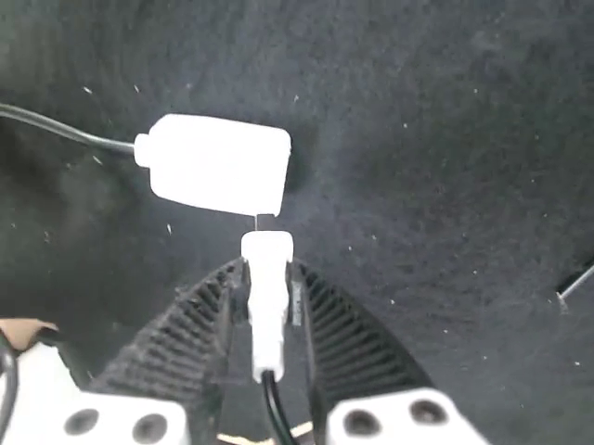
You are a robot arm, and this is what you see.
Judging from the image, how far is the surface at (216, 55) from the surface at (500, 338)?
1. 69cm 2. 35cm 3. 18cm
3. 18cm
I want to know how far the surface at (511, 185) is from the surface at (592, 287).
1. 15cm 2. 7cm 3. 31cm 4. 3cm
2. 7cm
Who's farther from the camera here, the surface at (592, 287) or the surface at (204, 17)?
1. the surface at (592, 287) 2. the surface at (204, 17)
1. the surface at (592, 287)
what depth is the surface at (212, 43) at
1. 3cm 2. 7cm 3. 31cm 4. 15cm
4. 15cm
